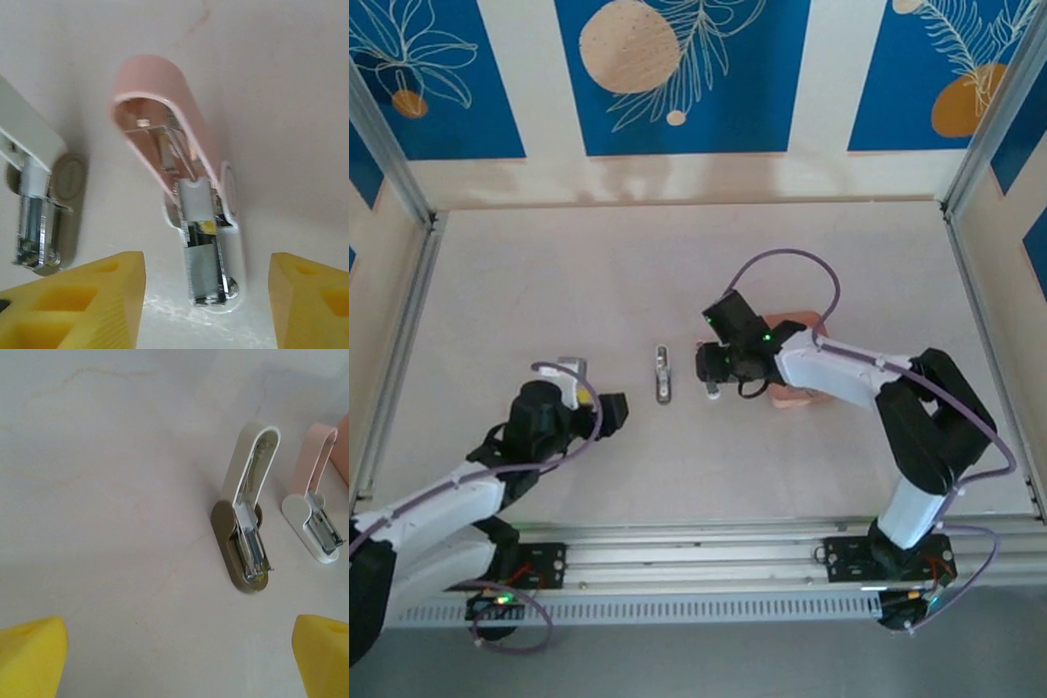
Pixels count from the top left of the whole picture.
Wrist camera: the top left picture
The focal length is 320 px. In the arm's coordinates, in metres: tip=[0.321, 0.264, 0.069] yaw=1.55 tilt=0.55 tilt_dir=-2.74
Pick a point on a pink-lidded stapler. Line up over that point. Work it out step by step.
Pink-lidded stapler: at (188, 168)
Where the gripper would land: (234, 231)
Error right in the image ≈ -0.014 m
Error up in the image ≈ 0.028 m
Image right, in the arm's axes = (cos(yaw), sin(yaw)) = (cos(1.55), sin(1.55)) = (0.021, 1.000)
Image up, in the arm's axes = (-sin(yaw), cos(yaw)) = (-1.000, 0.021)
Move = error right × image right + error up × image up = -0.014 × (0.021, 1.000) + 0.028 × (-1.000, 0.021) = (-0.028, -0.013) m
Goal = tip + move = (0.321, 0.264) + (-0.028, -0.013) = (0.293, 0.251) m
Length of the move = √((-0.028)² + (-0.013)²) = 0.031 m
Lined up already (within 0.02 m)? 0.031 ≥ 0.02, so no
